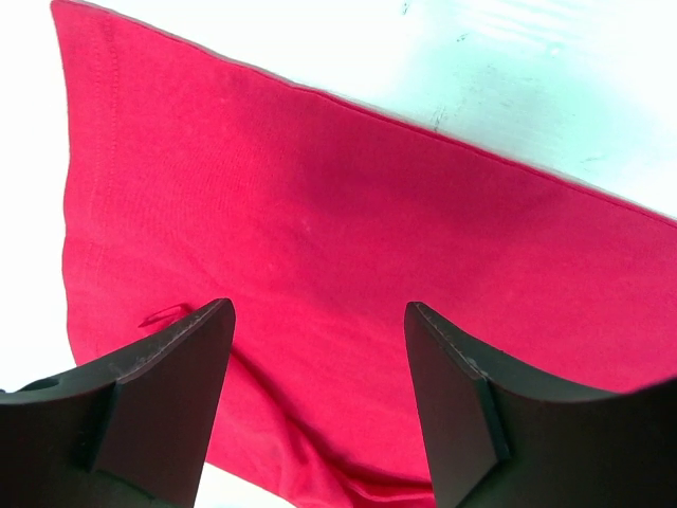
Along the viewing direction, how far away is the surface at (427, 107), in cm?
15.3 cm
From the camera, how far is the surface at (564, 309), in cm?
18.9 cm
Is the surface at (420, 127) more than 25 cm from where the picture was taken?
no
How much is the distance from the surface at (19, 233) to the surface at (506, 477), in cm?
27.2 cm
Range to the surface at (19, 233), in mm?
234 mm
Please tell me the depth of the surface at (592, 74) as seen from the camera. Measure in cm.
13.7 cm
